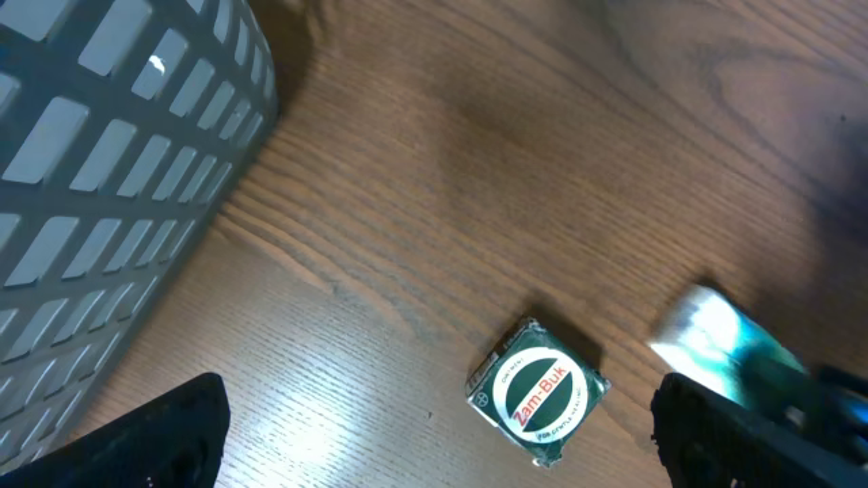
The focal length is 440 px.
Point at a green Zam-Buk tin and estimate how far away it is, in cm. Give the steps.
Position in the image: (535, 388)
Edge pixels: (490, 352), (576, 426)
Span in the image = sqrt((576 - 490)**2 + (426 - 352)**2) = 113 px
Real span ~ 6.6 cm
Distance from the camera = focal length * real span / span in the image = 440 * 6.6 / 113 = 25.7 cm
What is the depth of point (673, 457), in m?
0.09
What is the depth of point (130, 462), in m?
0.07
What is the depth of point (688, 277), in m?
0.29
